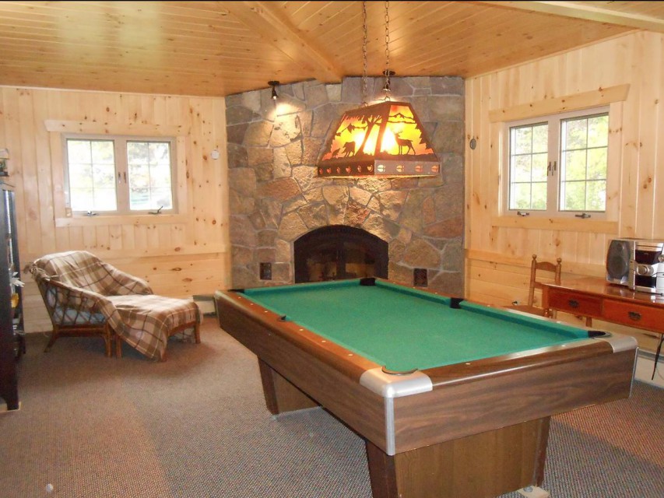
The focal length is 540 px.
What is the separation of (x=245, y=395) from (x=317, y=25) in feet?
8.41

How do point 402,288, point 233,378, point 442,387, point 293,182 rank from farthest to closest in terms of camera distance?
1. point 293,182
2. point 233,378
3. point 402,288
4. point 442,387

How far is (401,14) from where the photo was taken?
3.31 metres

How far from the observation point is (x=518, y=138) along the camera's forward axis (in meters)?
4.83

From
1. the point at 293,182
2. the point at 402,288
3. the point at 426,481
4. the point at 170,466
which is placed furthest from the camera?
the point at 293,182

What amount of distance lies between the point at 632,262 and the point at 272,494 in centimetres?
263

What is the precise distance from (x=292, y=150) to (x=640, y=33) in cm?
315

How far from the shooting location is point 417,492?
2240mm

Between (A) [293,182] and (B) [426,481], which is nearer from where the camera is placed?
(B) [426,481]

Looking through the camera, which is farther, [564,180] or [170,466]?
[564,180]

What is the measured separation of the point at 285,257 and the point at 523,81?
2854 mm

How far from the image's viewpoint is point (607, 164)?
13.1ft

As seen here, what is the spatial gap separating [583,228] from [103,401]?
378 centimetres

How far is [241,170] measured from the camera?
19.1ft

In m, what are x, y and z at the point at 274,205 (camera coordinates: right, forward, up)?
(-0.61, 5.68, 0.47)

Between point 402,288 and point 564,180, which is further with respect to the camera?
point 564,180

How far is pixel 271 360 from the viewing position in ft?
8.53

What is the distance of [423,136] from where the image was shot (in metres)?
3.04

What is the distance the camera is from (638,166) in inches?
149

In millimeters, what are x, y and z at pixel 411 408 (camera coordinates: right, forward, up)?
(256, 1727, -513)

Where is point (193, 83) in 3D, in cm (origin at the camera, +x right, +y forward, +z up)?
(-136, 525, 162)

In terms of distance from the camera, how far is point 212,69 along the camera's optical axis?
4.73m

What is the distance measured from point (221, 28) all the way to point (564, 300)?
2.95 m
